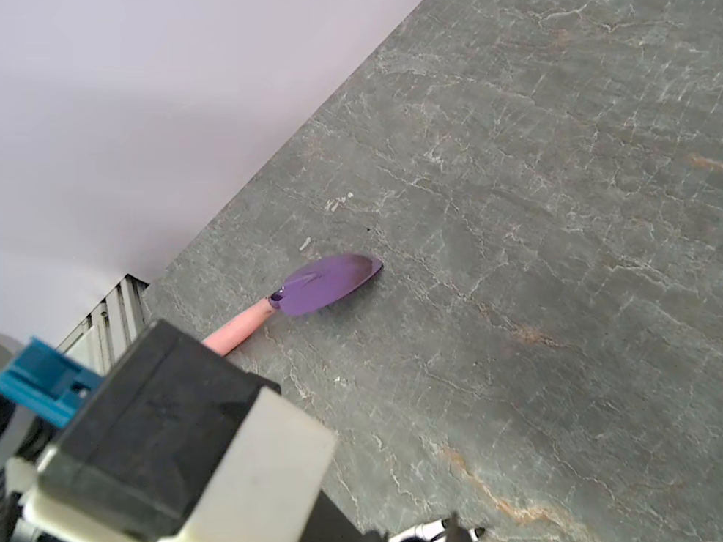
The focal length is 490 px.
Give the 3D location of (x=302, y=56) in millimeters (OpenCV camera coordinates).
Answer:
(-68, -248, 625)

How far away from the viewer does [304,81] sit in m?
0.641

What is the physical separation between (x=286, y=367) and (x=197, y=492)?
392 millimetres

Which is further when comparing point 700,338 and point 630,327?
point 630,327

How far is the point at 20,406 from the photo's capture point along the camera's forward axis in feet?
0.354

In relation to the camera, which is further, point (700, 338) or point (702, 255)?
point (702, 255)

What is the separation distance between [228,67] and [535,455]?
0.517m

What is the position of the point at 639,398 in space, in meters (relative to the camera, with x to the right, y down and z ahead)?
(0.175, 0.075, 0.292)

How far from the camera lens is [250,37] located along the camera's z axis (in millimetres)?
592

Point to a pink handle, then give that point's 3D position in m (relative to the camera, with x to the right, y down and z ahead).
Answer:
(241, 327), at (-0.116, 0.053, 0.504)

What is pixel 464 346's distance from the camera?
1.238 ft

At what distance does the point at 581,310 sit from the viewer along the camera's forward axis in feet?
1.104

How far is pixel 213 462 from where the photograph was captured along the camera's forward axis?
0.307ft

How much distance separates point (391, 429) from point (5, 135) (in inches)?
19.62

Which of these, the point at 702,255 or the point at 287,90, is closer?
the point at 702,255

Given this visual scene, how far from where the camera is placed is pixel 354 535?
170mm

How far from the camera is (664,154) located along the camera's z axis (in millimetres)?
350

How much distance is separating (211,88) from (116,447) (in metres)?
0.582
